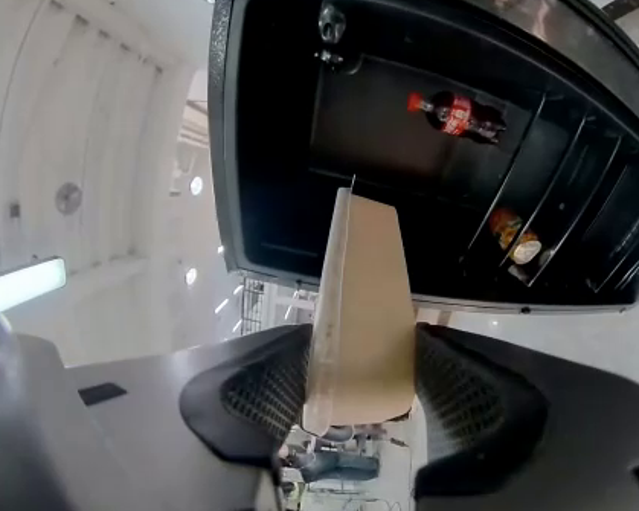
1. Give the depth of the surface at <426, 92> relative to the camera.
roughly 39.1 cm
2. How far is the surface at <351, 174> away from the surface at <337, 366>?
roughly 55.3 cm
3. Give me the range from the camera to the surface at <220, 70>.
roughly 19.1 cm
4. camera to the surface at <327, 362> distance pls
roughly 11.0 cm
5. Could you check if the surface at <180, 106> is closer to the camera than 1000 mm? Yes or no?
no
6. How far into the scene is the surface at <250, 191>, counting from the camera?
roughly 32.8 cm
